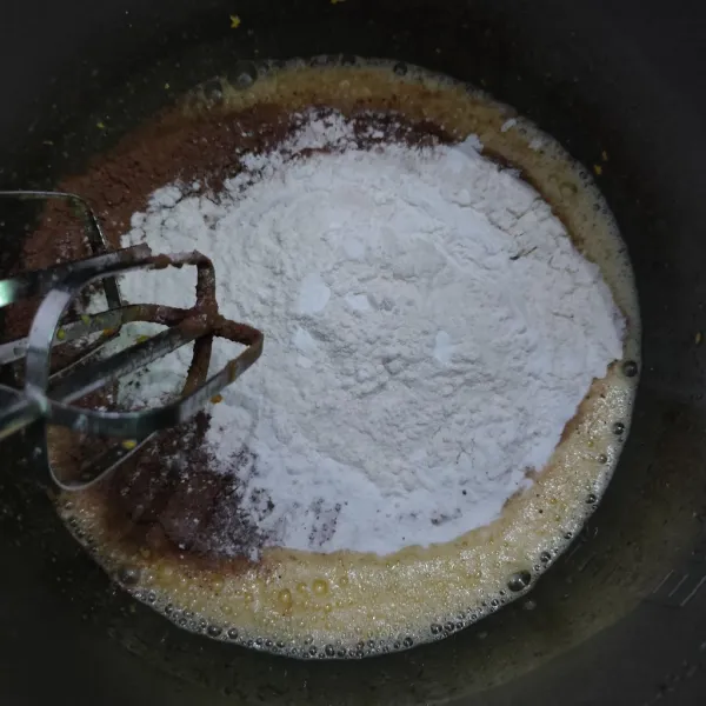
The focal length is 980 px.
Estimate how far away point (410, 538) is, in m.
0.28
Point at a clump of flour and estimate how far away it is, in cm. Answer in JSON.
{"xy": [383, 335], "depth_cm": 26.2}
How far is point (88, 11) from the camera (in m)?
0.28
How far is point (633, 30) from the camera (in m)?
0.28
